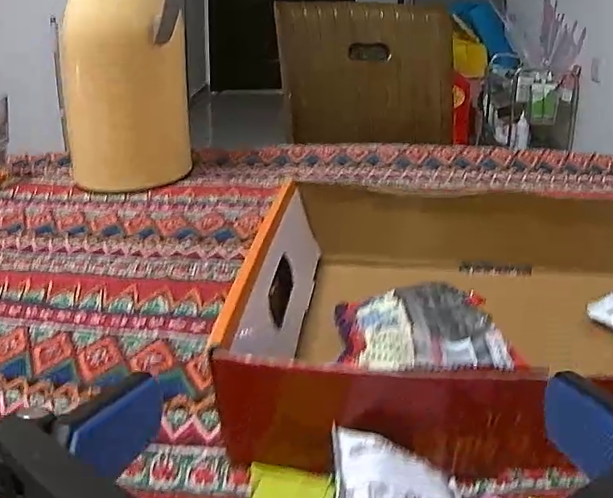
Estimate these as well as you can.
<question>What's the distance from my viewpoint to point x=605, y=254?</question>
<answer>Looks like 17.3 in.</answer>
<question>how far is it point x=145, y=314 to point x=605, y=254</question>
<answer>Approximately 13.9 in.</answer>
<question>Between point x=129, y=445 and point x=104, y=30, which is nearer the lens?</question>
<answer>Point x=129, y=445 is closer.</answer>
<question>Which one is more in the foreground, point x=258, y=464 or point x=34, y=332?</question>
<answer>Point x=258, y=464 sits closer.</answer>
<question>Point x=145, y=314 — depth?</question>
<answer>Its depth is about 16.0 in.</answer>
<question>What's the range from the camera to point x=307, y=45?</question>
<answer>The camera is 46.9 in from point x=307, y=45.</answer>
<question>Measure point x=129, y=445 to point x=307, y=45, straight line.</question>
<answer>The distance is about 45.9 in.</answer>
